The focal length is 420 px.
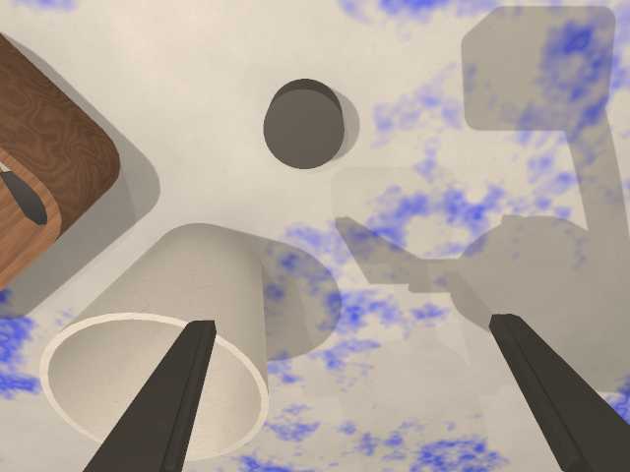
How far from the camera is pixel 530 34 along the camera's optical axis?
168mm

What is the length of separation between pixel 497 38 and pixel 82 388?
0.736ft

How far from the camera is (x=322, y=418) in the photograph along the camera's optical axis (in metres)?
0.30

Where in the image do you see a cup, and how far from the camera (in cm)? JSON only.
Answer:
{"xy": [133, 349], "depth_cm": 20.4}

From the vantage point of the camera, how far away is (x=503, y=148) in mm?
193

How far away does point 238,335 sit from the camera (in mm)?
152

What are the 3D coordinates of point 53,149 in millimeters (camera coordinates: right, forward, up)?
(-100, 159, 33)

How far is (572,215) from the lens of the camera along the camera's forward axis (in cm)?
21.0

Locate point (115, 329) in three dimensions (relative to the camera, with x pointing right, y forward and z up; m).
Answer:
(-0.094, 0.196, -0.044)

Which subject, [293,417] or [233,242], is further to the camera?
[293,417]

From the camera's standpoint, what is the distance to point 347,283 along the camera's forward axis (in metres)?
0.23

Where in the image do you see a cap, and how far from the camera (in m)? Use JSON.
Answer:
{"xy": [304, 124], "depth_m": 0.167}

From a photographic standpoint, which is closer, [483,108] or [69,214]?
[69,214]

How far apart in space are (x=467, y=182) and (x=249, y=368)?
0.13m

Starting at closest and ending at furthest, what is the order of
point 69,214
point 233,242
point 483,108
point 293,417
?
point 69,214 → point 483,108 → point 233,242 → point 293,417

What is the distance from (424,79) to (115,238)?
0.567ft

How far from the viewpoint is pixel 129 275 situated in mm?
167

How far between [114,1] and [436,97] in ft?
0.45

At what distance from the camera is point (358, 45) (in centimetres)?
17.1
